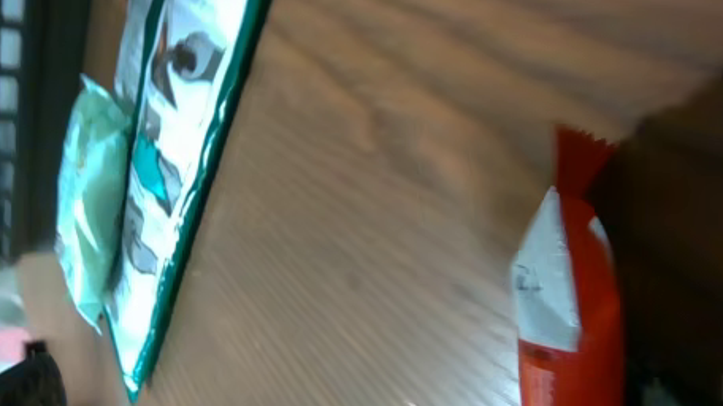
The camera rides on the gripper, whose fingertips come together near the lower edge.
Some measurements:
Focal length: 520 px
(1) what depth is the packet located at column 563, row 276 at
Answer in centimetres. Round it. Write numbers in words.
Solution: seven centimetres
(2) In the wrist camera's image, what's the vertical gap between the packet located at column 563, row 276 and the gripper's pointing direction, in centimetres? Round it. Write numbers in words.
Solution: three centimetres up
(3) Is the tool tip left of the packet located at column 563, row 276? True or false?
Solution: true
